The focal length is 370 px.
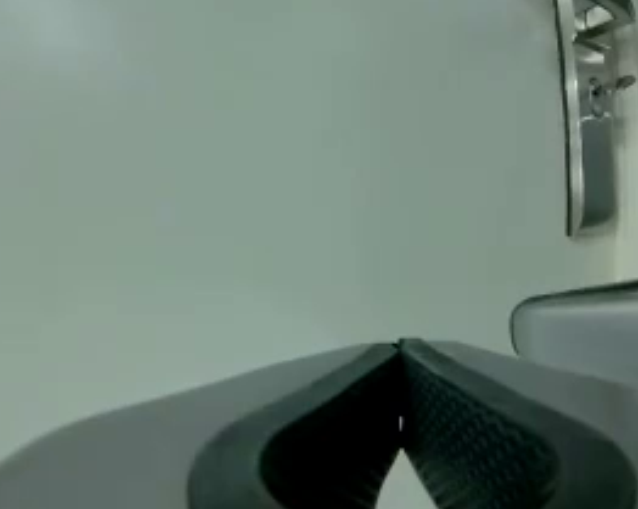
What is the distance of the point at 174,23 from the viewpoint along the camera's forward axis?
159 mm

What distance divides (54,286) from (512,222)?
10.92 inches

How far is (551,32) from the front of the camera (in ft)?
0.78

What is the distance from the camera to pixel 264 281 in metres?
0.19

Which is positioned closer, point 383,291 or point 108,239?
point 108,239

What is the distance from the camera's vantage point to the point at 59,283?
0.535ft

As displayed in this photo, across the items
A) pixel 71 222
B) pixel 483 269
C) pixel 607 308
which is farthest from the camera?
pixel 483 269

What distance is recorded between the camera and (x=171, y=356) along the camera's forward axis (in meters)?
0.18

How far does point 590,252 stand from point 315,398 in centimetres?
30.4

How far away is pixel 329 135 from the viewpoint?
0.634 ft

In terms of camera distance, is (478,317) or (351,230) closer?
(351,230)

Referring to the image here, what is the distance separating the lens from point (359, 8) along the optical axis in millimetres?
188

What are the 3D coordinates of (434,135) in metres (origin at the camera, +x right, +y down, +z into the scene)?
(0.073, -0.075, 0.217)

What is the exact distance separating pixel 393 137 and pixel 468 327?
0.449 feet

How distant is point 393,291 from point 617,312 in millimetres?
140

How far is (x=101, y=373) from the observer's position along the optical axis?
0.570 feet

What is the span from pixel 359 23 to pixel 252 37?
6.7cm

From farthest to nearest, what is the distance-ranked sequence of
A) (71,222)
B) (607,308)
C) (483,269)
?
(483,269) → (71,222) → (607,308)

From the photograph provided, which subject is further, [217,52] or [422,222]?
[422,222]

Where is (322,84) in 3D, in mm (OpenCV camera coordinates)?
(0, -93, 188)

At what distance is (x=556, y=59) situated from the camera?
24.2cm

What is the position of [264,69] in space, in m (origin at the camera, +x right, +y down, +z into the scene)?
(-0.031, -0.095, 0.176)

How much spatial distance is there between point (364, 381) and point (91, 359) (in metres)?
0.14
